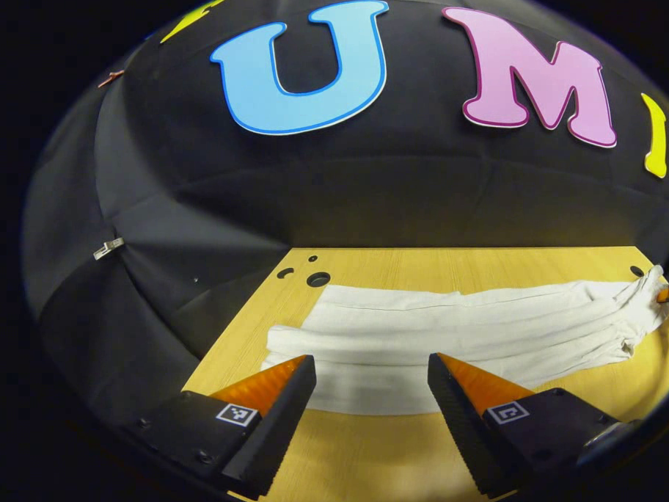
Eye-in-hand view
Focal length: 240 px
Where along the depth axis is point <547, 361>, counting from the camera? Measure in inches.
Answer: Around 8 in.
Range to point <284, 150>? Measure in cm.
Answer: Around 40 cm.
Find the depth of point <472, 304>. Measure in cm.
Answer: Around 35 cm.
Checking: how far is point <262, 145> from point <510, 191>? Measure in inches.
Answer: Around 19 in.
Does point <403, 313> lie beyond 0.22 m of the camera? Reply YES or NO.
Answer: YES.
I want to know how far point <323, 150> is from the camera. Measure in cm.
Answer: Around 39 cm.
